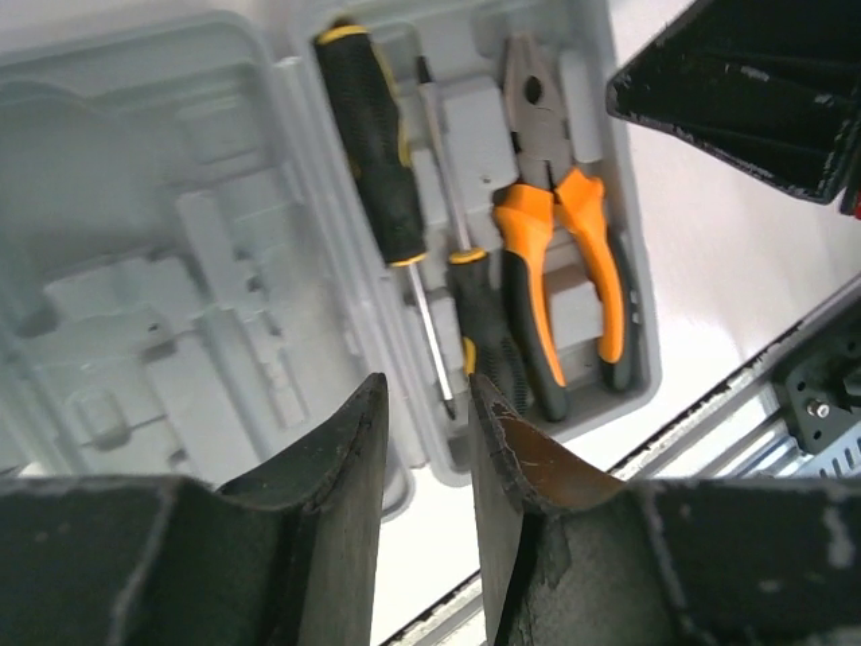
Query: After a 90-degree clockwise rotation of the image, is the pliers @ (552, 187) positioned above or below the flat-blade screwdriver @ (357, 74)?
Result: Below.
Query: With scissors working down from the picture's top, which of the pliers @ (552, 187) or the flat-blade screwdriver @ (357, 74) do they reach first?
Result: The flat-blade screwdriver.
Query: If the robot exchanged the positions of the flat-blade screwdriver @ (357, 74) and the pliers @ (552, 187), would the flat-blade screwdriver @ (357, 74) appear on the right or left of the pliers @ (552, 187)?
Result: Right.
